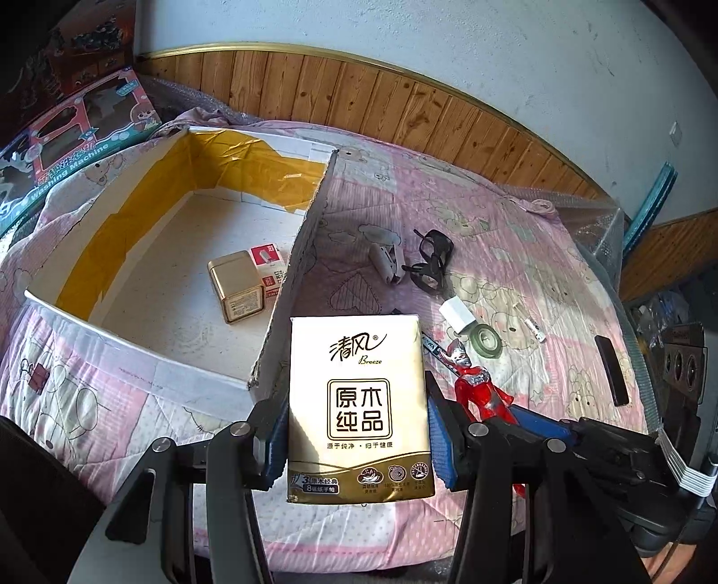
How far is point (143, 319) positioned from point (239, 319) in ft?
0.381

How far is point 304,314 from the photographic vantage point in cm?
30.0

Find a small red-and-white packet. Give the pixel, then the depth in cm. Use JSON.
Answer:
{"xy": [269, 263], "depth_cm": 30.6}

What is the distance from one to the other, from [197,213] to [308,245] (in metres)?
0.198

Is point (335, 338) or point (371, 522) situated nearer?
point (335, 338)

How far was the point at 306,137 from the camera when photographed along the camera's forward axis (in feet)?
1.892

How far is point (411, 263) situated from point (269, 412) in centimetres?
34.4

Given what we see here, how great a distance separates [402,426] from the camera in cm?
9.1

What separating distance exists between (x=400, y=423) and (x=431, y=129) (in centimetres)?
73.8

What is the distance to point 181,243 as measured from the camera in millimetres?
304

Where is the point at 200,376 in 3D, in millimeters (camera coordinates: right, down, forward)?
(-81, 37, 121)

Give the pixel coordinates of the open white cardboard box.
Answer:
[292,287]

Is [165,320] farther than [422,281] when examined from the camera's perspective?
No

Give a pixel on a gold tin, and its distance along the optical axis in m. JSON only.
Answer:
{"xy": [235, 285], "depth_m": 0.243}

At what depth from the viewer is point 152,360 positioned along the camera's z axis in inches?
4.65

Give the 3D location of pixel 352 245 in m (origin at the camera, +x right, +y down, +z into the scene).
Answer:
(-0.009, -0.084, 0.384)

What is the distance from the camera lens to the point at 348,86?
0.517 meters

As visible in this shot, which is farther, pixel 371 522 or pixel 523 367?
pixel 523 367

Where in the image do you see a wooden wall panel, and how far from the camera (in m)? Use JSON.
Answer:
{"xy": [382, 112], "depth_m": 0.573}

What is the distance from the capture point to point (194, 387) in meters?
0.141

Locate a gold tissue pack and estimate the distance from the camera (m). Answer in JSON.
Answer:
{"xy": [359, 404], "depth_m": 0.093}

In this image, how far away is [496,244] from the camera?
0.518 metres
